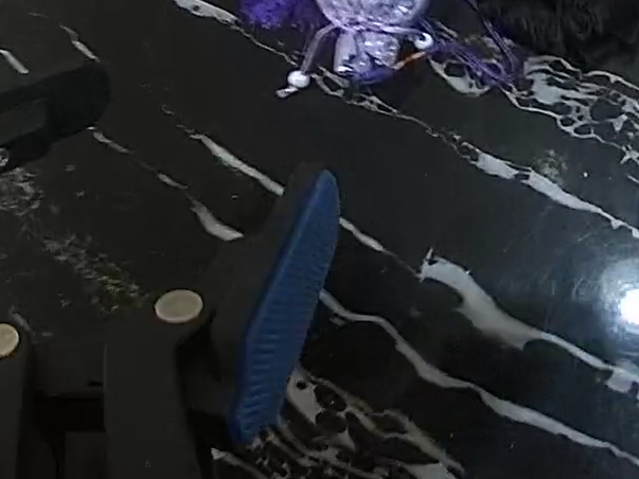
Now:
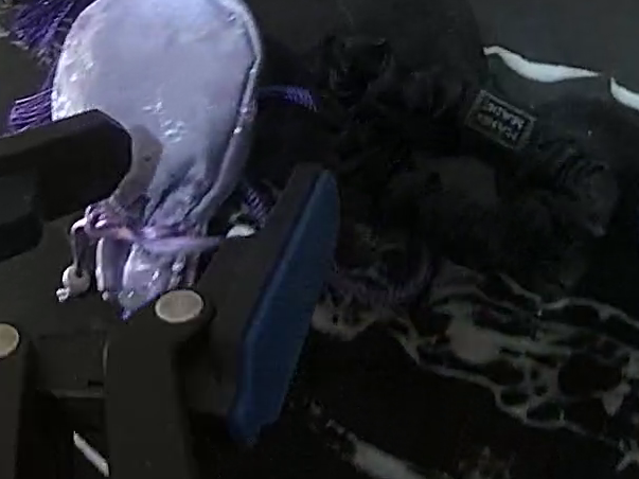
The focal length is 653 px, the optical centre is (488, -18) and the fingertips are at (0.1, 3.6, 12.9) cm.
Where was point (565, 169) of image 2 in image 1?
[589, 2]
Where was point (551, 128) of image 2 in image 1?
out of view
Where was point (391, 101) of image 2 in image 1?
out of view
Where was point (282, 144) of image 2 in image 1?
out of view
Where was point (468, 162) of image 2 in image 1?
[542, 7]
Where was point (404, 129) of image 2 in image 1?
out of view
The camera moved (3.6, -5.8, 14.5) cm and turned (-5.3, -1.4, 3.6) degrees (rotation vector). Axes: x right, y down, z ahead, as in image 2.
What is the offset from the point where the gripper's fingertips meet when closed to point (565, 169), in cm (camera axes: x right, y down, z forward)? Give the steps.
Same point in image 1: (589, 2)
Lens distortion: small
With the camera's turn undone = (589, 2) rotated by (5.3, 1.4, -3.6) degrees = (605, -65)
Parallax in y = -65 − 169 = -234 px
Pixels from centre = -65 − (-18) = -47 px
Depth = (focal length × move down − pixels from centre × move ahead) ÷ parallax = (653 × (-5.8) − (-47) × 14.5) ÷ (-234) = (-3787.4 − (-681.5)) ÷ (-234) = -3105.9 ÷ (-234) = 13.3 cm
Right of the camera = (x − centre x) × depth ÷ focal length = (565 − 488) × 13.3 ÷ 653 = 1.6 cm
Down from the camera = (y − centre y) × depth ÷ focal length = (169 − (-18)) × 13.3 ÷ 653 = 3.8 cm
From the fingertips = (right, down, depth) − fingertips = (1.6, 3.8, 13.3) − (0.1, 3.6, 12.9) = (1.5, 0.2, 0.4) cm
Between the fingers? yes
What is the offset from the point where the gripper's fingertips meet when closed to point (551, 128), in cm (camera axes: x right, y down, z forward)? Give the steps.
Same point in image 1: out of view, so can't triangulate
Estimated depth ≈ 13.9 cm
Right of the camera = (x − centre x) × depth ÷ focal length = (551 − 488) × 13.9 ÷ 653 = 1.3 cm
Down from the camera = (y − centre y) × depth ÷ focal length = (128 − (-18)) × 13.9 ÷ 653 = 3.1 cm
From the fingertips = (right, down, depth) − fingertips = (1.3, 3.1, 13.9) − (0.1, 3.6, 12.9) = (1.2, -0.5, 1.0) cm
Between the fingers? maybe
